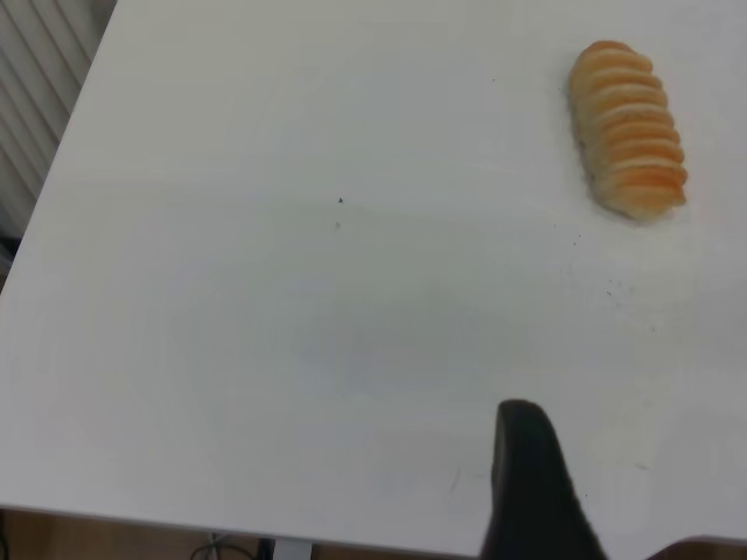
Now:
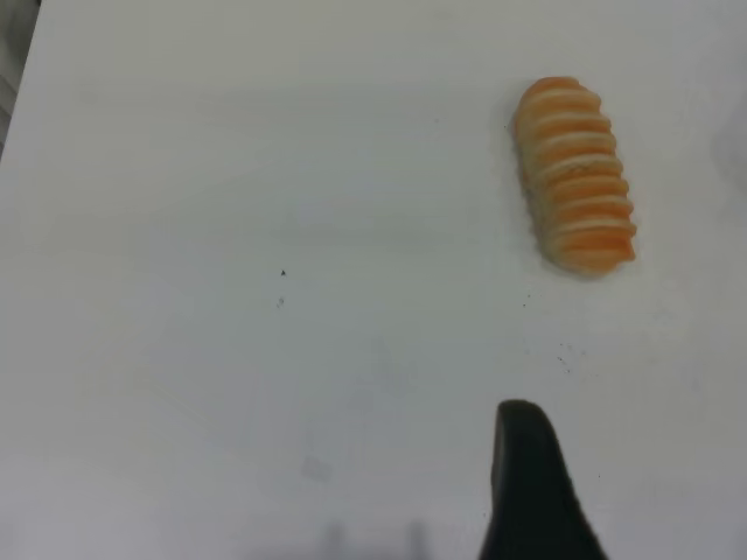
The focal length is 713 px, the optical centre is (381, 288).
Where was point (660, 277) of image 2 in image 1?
[708, 226]
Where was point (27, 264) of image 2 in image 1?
[98, 178]
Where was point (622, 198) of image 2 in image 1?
[674, 145]
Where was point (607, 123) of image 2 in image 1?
[659, 82]
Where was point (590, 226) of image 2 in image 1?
[642, 164]
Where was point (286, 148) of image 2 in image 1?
[349, 95]
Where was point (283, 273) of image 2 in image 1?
[339, 201]
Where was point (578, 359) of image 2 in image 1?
[627, 295]
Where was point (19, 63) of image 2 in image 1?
[97, 30]
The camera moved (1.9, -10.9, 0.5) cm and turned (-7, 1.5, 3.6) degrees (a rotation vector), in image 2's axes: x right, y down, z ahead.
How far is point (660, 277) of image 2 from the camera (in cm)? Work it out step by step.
Same point in image 1: (708, 226)
Lens distortion: small
With the camera's turn undone = (708, 226) rotated by (7, -1.5, -3.6) degrees = (685, 118)
Parallax in y = 118 − 277 = -159 px
Pixels from centre = 118 − 288 = -170 px
Depth = (focal length × move down − pixels from centre × move ahead) / parallax = (713 × (-10.9) − (-170) × 0.5) / (-159) = (-7771.7 − (-85)) / (-159) = -7686.7 / (-159) = 48.3 cm
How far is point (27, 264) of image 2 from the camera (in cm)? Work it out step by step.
Same point in image 1: (98, 178)
Lens distortion: small
With the camera's turn undone = (98, 178) rotated by (7, -1.5, -3.6) degrees = (59, 104)
Parallax in y = 104 − 264 = -160 px
Pixels from centre = 104 − 288 = -184 px
Depth = (focal length × move down − pixels from centre × move ahead) / parallax = (713 × (-10.9) − (-184) × 0.5) / (-160) = (-7771.7 − (-92)) / (-160) = -7679.7 / (-160) = 48.0 cm
